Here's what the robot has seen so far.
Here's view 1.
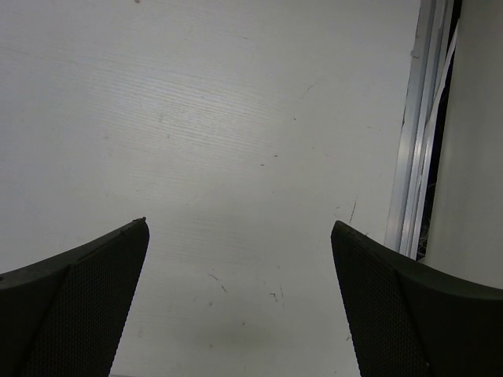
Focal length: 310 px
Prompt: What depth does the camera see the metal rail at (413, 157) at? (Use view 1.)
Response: around 447 millimetres

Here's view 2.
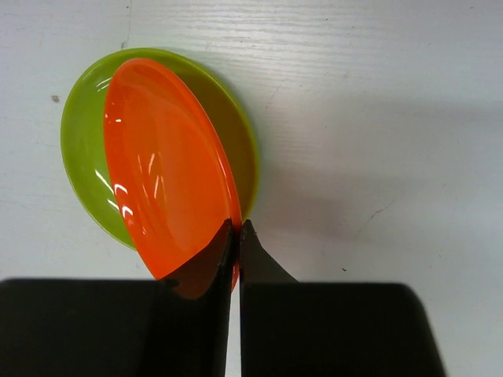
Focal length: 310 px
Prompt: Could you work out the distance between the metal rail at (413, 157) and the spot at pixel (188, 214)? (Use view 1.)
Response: around 331 millimetres

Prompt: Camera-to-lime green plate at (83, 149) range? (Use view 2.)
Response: around 233 millimetres

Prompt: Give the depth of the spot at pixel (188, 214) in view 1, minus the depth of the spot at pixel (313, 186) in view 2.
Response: 189 millimetres

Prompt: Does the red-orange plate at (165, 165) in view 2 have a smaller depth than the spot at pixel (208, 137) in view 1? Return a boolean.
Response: true

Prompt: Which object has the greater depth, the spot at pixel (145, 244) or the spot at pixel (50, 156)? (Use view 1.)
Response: the spot at pixel (50, 156)

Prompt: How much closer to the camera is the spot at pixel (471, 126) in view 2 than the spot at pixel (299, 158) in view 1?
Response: 241 millimetres

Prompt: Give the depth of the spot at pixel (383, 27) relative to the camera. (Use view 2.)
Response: around 171 millimetres

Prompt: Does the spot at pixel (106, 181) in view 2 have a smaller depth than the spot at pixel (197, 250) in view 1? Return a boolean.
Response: true

